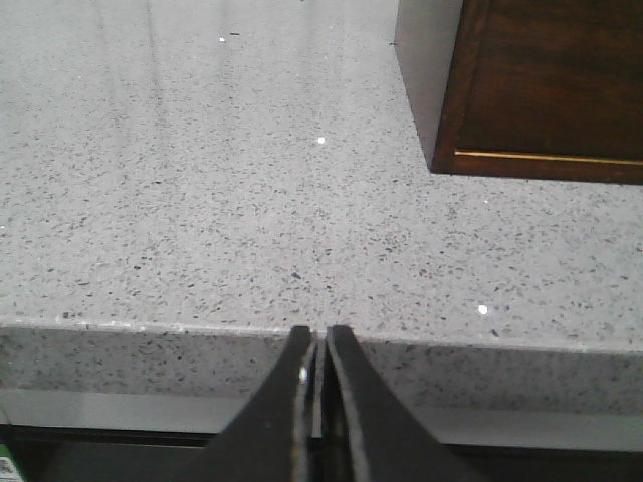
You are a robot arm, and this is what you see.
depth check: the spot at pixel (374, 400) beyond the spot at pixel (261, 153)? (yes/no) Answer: No.
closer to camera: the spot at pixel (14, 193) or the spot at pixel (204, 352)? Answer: The spot at pixel (204, 352).
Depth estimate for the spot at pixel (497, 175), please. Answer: 11 inches.
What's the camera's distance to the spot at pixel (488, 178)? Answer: 11 inches.
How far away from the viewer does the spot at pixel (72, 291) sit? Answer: 8 inches.
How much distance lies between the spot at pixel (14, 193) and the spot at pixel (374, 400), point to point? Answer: 9 inches.
